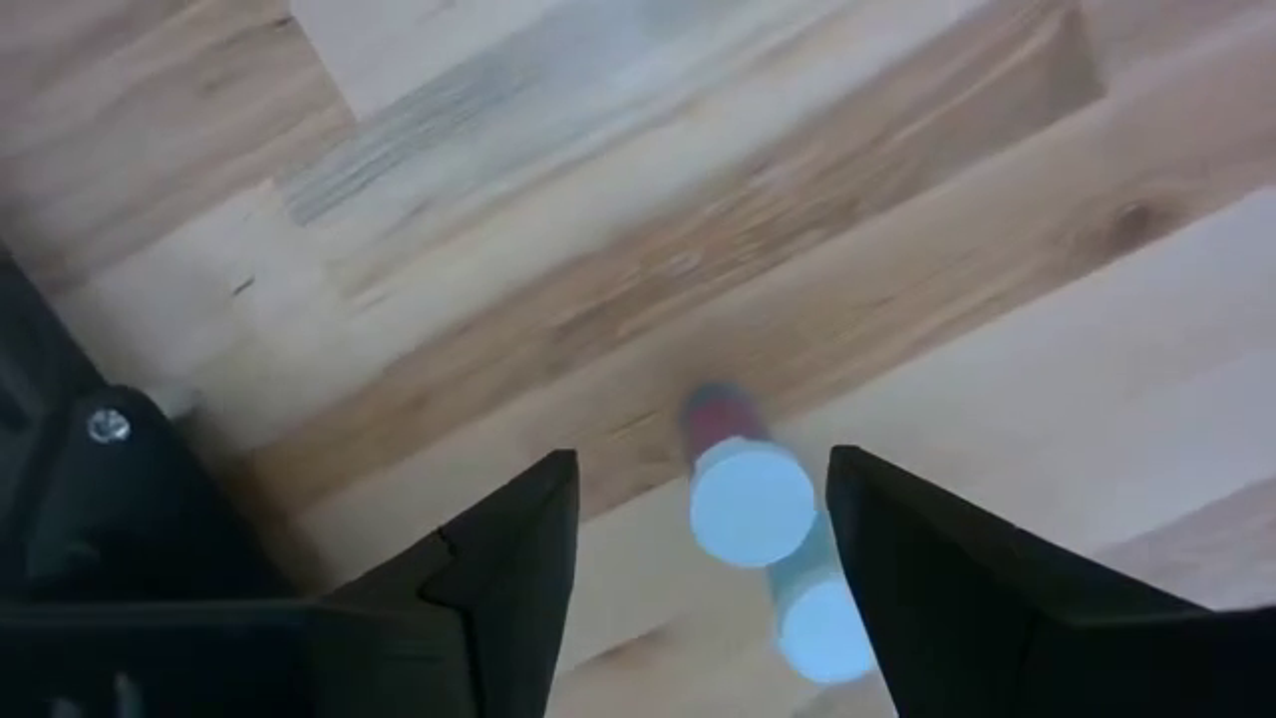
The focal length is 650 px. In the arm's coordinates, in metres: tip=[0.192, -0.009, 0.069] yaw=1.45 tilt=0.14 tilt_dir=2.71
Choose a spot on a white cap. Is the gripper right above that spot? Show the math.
White cap: pixel (750, 485)
Where the gripper would land: (667, 370)
Error right in the image: about 0.012 m
Error up in the image: about -0.011 m
Image right, in the arm's axes = (cos(yaw), sin(yaw)) = (cos(1.45), sin(1.45)) = (0.121, 0.993)
Image up, in the arm's axes = (-sin(yaw), cos(yaw)) = (-0.993, 0.121)
Move = error right * image right + error up * image up = 0.012 * (0.121, 0.993) + (-0.011) * (-0.993, 0.121) = (0.012, 0.011) m
Goal = tip + move = (0.192, -0.009) + (0.012, 0.011) = (0.204, 0.002) m
Length of the move = sqrt(0.012^2 + 0.011^2) = 0.016 m
Lined up (within 0.02 m)? 0.016 < 0.02, so yes
